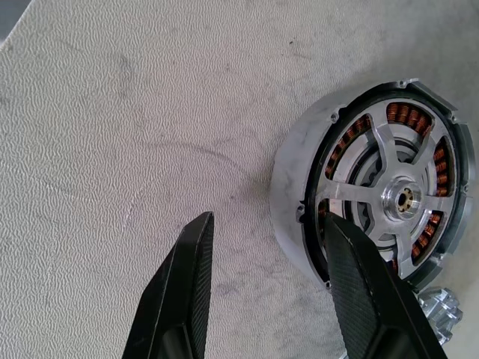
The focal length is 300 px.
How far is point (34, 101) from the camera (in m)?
0.09
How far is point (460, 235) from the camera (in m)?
0.13
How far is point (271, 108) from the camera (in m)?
0.12
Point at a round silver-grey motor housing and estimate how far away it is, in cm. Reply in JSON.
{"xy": [379, 156], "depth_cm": 11.1}
